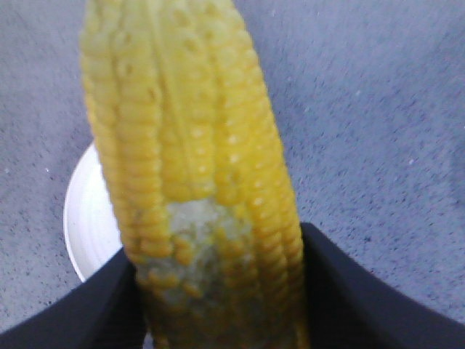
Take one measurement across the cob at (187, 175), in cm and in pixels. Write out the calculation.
Real size ≈ 4.5 cm
Endpoints: (110, 197), (283, 150)
Size in pixels = sqrt((283 - 110)^2 + (197 - 150)^2) = 179 px
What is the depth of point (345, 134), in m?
0.348
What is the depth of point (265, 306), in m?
0.091
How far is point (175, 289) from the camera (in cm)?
8.7
